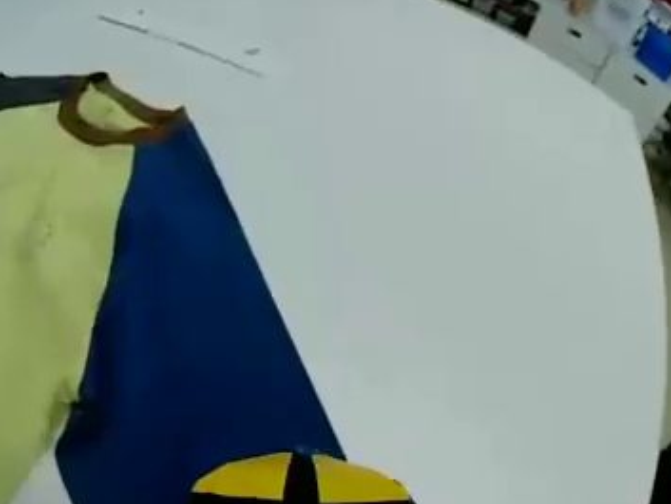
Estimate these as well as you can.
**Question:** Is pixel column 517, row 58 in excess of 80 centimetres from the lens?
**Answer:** Nope.

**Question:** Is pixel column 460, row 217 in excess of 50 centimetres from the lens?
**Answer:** Nope.

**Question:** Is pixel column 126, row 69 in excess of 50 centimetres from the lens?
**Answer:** Nope.

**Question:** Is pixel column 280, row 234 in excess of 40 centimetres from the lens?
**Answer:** Nope.

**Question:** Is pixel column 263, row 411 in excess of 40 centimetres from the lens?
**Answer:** Nope.

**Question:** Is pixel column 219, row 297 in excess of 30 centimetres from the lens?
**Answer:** Nope.

